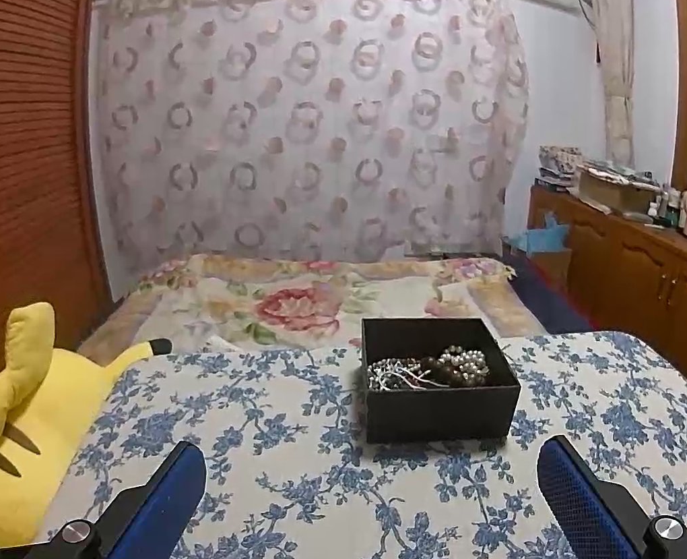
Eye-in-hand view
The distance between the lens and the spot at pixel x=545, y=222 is 2.10 metres.
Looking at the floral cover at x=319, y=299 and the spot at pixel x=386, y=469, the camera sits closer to the spot at pixel x=386, y=469.
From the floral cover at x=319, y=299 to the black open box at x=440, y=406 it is 0.99 metres.
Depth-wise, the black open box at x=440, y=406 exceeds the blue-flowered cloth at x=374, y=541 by 0.08 metres.
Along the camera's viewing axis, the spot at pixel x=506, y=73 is 1.97 metres out.
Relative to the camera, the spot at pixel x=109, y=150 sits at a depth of 1.92 metres.
